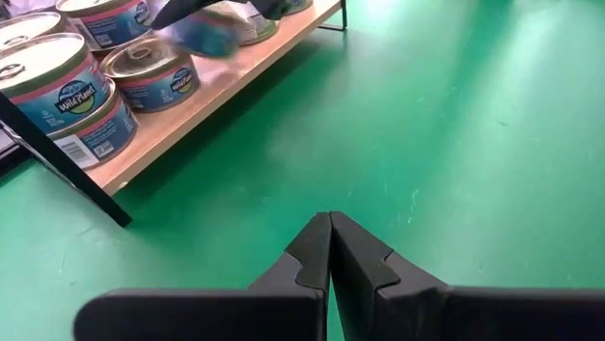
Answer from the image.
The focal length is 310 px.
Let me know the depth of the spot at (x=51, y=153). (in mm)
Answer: 208 millimetres
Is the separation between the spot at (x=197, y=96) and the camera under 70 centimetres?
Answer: yep
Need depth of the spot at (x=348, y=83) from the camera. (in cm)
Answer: 37.3 centimetres
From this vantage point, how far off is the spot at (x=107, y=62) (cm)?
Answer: 29.9 centimetres
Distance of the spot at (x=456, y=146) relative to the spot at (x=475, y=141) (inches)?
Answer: 0.7 inches
